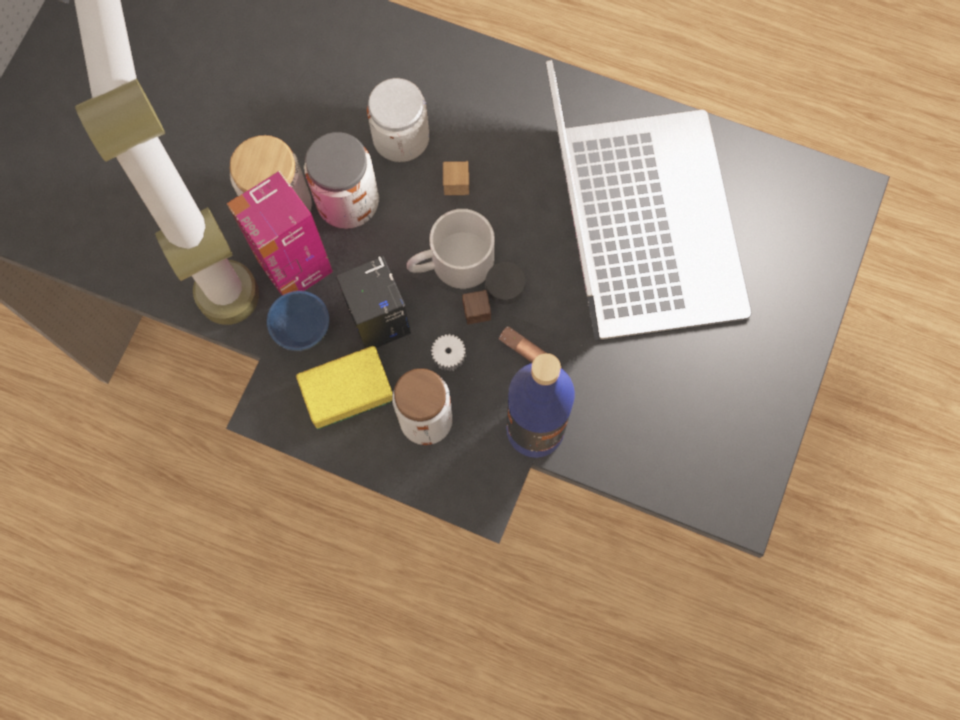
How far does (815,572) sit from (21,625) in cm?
157.4

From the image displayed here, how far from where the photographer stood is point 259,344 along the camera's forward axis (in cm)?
155.0

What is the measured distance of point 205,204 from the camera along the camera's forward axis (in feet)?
5.270

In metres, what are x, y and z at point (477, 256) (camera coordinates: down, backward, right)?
(-0.141, -1.577, -0.003)

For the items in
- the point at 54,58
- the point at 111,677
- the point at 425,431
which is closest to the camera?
the point at 425,431

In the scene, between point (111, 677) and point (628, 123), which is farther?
point (111, 677)

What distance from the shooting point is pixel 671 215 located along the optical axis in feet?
5.192

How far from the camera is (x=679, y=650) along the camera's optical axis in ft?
7.405

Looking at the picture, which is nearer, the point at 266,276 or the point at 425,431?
the point at 425,431

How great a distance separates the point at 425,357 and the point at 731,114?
1.326 m

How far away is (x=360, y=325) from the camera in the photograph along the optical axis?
1.434m

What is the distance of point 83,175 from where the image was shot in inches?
63.78

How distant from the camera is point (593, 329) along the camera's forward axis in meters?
1.489

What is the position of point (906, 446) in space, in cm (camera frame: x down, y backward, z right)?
(17.7, -236.3, 87.2)

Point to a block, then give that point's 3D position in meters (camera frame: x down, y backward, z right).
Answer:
(456, 178), at (-0.248, -1.577, -0.032)

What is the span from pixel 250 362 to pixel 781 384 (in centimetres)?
125.7

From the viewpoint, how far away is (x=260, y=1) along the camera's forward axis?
5.556 feet

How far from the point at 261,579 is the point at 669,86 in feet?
4.554
